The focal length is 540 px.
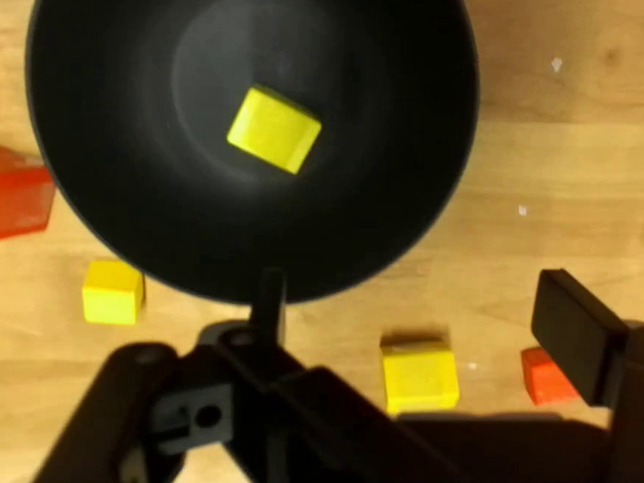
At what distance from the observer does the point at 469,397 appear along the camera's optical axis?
0.353 metres

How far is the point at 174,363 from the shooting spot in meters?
0.110

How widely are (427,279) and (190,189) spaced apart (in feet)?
0.467

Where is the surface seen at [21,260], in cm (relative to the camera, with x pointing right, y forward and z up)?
(-16.9, 30.4, -1.1)

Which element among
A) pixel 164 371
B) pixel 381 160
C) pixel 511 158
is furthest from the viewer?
pixel 511 158

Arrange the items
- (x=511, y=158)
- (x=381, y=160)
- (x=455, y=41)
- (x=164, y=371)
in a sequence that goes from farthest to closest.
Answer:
(x=511, y=158)
(x=381, y=160)
(x=455, y=41)
(x=164, y=371)

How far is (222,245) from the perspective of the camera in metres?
0.266

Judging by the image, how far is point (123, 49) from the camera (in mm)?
236

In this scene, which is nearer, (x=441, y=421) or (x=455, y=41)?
(x=441, y=421)

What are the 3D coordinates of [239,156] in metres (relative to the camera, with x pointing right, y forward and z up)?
(-0.042, 0.277, 0.043)

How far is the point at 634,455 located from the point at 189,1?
240 mm

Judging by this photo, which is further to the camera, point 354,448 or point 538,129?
point 538,129

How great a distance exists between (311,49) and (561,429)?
0.687ft

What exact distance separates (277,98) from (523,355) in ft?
0.715

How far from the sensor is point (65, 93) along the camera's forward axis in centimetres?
21.7

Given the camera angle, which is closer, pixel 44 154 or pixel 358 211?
pixel 44 154

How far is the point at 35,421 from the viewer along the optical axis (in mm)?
355

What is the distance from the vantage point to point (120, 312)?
29.7 centimetres

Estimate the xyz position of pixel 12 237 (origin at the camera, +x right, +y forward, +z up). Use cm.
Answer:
(-15.9, 27.9, 0.2)

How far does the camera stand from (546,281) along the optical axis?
6.16 inches

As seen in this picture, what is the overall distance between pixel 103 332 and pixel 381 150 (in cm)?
19.9

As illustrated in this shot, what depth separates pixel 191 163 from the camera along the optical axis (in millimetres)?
273

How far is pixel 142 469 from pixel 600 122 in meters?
0.274
